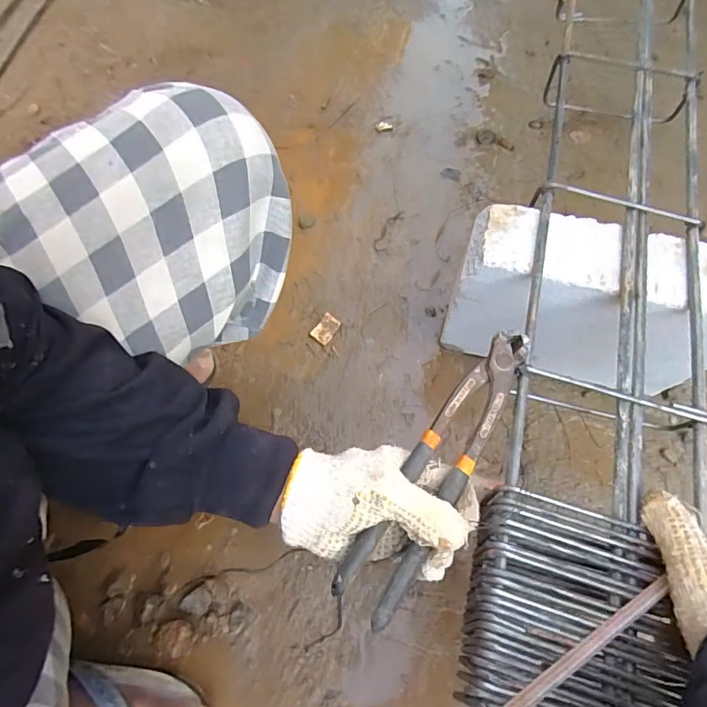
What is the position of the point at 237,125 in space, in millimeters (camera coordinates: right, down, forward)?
(-76, -149, 311)

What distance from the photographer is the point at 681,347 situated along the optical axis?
413 mm

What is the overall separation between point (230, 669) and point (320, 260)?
49.5cm

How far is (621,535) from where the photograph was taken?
319mm

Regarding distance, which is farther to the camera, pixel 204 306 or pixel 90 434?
pixel 204 306

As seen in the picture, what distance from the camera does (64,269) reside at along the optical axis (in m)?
0.306

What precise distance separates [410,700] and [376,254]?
20.45 inches

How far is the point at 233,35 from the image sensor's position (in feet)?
3.124

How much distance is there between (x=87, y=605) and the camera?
0.475m

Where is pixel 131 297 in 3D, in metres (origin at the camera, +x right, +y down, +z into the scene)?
(-0.147, -0.037, 0.316)

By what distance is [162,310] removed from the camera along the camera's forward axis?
0.323m

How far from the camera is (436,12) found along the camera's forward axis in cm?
93.5

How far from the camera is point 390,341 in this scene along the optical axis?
61.5cm

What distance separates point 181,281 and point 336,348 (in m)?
0.307

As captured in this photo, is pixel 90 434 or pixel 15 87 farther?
pixel 15 87

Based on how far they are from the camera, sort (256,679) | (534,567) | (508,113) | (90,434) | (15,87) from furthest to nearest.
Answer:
(15,87), (508,113), (256,679), (534,567), (90,434)

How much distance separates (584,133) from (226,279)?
2.269ft

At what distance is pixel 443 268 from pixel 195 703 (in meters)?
0.556

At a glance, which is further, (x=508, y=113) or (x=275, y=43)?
(x=275, y=43)

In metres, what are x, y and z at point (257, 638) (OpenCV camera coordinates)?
(-0.093, 0.276, 0.463)

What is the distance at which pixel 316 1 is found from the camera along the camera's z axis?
989mm

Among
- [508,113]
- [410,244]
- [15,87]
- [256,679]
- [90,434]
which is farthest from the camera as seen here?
[15,87]

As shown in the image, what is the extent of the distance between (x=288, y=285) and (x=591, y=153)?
516mm
